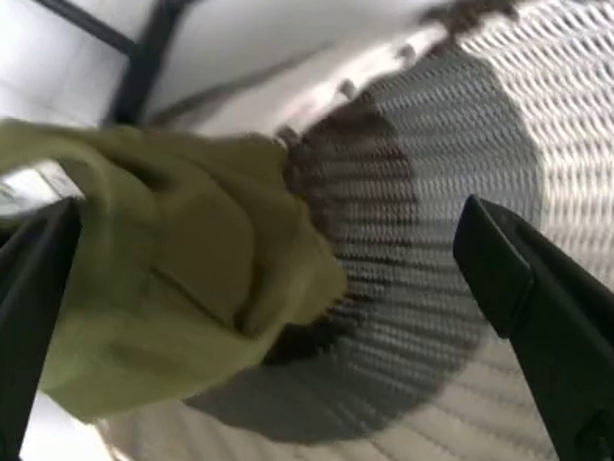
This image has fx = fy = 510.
Q1. Estimate the distance that separates pixel 449,355 and pixel 492,152. Answer in cm.
A1. 22.4

Q2. pixel 464,99 or pixel 217,17 nearer to camera
A2. pixel 464,99

Q3. Pixel 483,375 closer than pixel 492,152? Reply YES or NO.
A3. YES.

Q4. I want to know how far pixel 467,147 is from the camera. Answer in cm.
A4. 59.4

Q5. What's the camera's distance to pixel 496,446, in cm?
A5. 39.7

